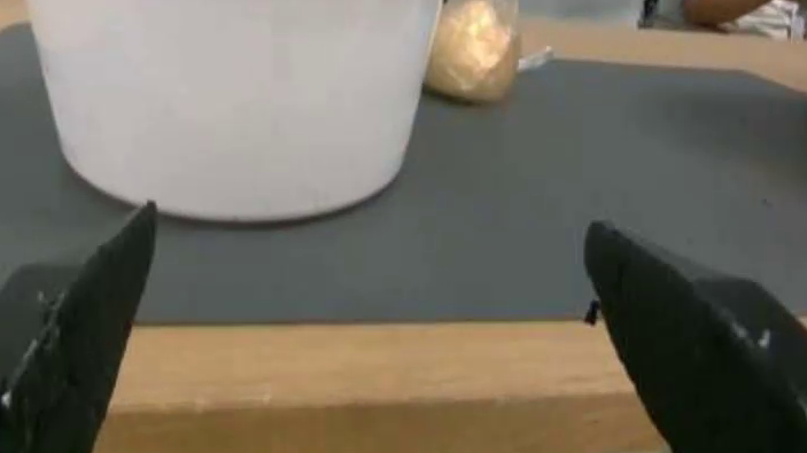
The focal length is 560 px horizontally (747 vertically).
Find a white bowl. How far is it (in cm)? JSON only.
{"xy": [232, 51], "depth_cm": 22.5}
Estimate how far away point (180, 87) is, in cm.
23.2
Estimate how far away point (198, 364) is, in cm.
20.0
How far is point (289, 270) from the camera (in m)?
0.247
